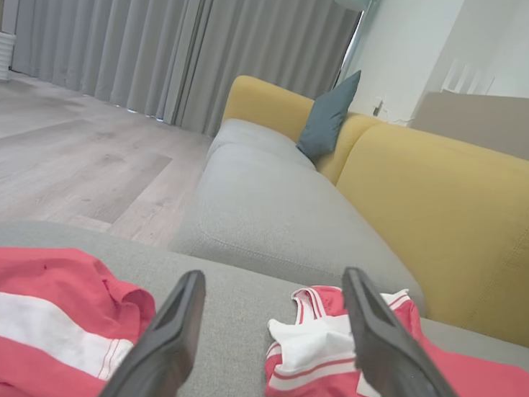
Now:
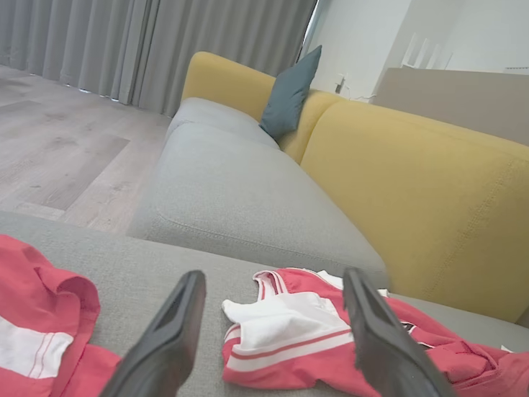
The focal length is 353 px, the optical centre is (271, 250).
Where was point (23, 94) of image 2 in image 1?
[77, 113]
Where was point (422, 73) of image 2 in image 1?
[462, 98]
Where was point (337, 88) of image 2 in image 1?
[375, 111]
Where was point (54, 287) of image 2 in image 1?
[119, 298]
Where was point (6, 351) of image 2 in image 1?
[79, 353]
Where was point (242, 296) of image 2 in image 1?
[282, 315]
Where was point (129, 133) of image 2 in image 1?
[172, 152]
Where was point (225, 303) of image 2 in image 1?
[270, 322]
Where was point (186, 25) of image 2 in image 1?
[229, 50]
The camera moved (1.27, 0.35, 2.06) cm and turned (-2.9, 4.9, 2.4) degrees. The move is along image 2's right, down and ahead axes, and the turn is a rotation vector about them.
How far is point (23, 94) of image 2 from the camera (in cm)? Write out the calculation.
Match in image 1: (77, 113)
Lens distortion: too large to triangulate
Depth ≈ 241.7 cm
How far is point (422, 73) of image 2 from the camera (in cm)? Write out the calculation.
Match in image 1: (462, 98)
Lens distortion: small
Without the rotation = (462, 98) rotated by (2.9, -4.9, -2.4) degrees = (422, 76)
Shift in y = 76 - 73 = 3 px, too small to triangulate
Depth ≈ 151.1 cm
